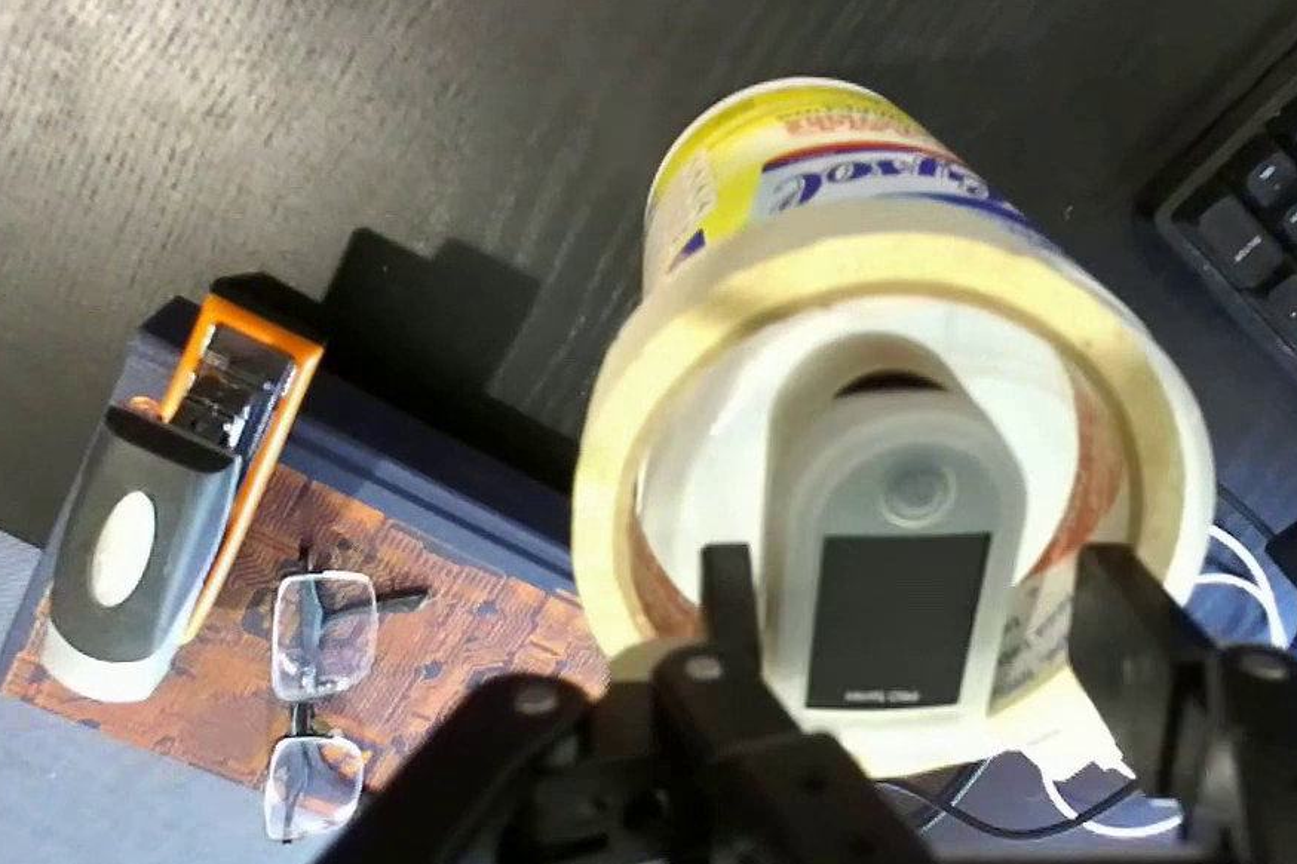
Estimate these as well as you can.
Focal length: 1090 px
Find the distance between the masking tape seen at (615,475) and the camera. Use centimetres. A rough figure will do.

Somewhere near 17 centimetres.

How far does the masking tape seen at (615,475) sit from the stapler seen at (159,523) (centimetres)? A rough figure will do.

Around 16 centimetres, point to point.

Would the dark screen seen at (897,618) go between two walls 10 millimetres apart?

No.

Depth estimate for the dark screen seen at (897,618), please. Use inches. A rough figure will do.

Maybe 7 inches.

